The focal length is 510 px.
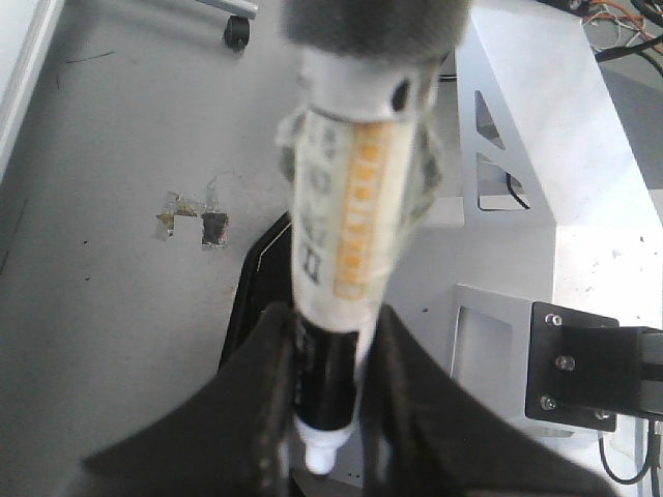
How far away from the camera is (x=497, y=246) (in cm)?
50.5

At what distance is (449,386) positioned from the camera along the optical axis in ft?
0.28

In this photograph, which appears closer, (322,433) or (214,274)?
(322,433)

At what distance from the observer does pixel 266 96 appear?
110.6cm

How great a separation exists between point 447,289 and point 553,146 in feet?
0.65

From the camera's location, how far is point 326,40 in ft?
0.21

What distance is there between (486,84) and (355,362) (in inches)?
13.78

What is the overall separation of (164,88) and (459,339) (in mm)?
807

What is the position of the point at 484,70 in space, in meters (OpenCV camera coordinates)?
(0.117, -0.119, 0.392)

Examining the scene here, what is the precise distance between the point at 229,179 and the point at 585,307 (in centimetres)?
76.1

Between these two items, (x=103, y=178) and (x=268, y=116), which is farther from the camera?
(x=268, y=116)

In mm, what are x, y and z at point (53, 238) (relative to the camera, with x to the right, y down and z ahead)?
(-505, 24, 927)

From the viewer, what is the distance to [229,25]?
1.07 metres

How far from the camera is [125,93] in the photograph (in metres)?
1.02

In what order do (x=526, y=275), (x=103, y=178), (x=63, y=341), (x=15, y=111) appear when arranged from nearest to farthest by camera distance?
1. (x=15, y=111)
2. (x=526, y=275)
3. (x=63, y=341)
4. (x=103, y=178)

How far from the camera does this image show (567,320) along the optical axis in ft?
1.09

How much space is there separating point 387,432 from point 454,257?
19.21 inches

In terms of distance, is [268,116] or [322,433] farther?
[268,116]

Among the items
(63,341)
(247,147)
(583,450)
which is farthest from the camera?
(247,147)

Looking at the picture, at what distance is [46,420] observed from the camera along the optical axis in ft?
2.83

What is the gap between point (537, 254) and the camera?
1.511ft

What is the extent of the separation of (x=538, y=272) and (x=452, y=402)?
1.341ft

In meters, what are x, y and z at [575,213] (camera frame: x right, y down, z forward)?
(0.211, -0.010, 0.443)
